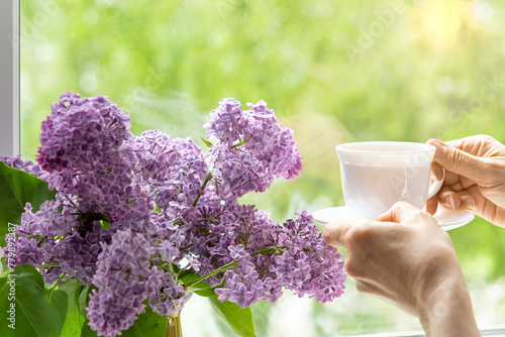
Estimate the true distance between the white teacup @ x=386, y=175 and the white saucer @ x=439, y=216. Report lengths in inches. Round it. approximately 5 inches
Let me know the length of the white saucer @ x=439, y=216. Report lengths in inches. Round it. approximately 6 inches
What's the camera depth reading for the white saucer @ x=439, y=216, in inches? Round it. approximately 32 inches
